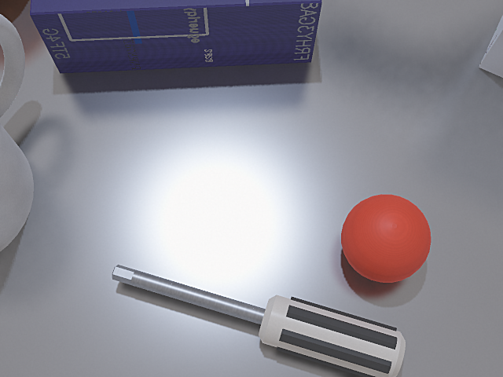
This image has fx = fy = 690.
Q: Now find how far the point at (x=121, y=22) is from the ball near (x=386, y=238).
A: 16.6 centimetres
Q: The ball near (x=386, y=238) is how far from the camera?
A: 31.3 centimetres
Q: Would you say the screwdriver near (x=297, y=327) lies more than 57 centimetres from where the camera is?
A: no
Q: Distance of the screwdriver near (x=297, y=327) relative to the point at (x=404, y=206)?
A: 7.5 centimetres
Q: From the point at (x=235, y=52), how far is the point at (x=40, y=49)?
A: 11.2 centimetres
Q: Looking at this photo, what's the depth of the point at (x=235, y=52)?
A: 37.4 centimetres
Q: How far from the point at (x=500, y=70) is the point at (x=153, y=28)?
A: 19.1 centimetres
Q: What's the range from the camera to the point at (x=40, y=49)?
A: 39.2 centimetres
